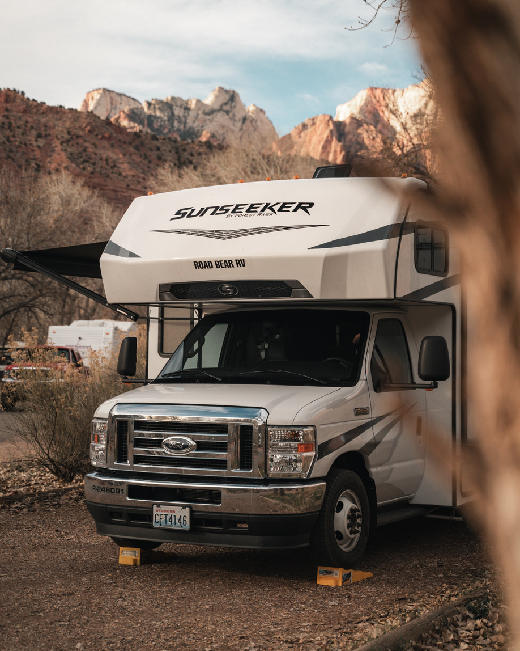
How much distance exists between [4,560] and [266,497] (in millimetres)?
2673

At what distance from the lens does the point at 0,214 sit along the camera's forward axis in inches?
1189

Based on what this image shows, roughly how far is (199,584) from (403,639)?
209 centimetres

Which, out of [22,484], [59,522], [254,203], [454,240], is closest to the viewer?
[454,240]

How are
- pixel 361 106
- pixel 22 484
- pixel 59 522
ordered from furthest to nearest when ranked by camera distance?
pixel 361 106, pixel 22 484, pixel 59 522

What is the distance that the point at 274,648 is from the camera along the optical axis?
4702mm

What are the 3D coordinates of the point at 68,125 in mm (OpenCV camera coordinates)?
(-19256, -20109, 79561)

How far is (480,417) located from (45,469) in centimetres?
1159

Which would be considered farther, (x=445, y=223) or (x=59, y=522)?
(x=59, y=522)

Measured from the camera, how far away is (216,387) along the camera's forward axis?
6614 mm

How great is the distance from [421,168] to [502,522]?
2371cm

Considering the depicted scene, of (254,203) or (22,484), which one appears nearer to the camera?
(254,203)

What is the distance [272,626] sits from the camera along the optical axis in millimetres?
5147

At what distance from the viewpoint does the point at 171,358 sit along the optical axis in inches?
308

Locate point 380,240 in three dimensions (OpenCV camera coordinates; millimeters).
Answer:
(973, -681, 6373)

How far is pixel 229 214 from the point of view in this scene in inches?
283

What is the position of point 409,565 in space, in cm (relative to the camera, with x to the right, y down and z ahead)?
(129, 206, 680)

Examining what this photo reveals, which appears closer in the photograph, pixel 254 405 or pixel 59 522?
pixel 254 405

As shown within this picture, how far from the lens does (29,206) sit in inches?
1223

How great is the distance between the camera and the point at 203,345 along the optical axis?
772cm

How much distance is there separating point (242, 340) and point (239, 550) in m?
2.02

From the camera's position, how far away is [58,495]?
9961 millimetres

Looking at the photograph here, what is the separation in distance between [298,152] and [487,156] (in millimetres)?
39561
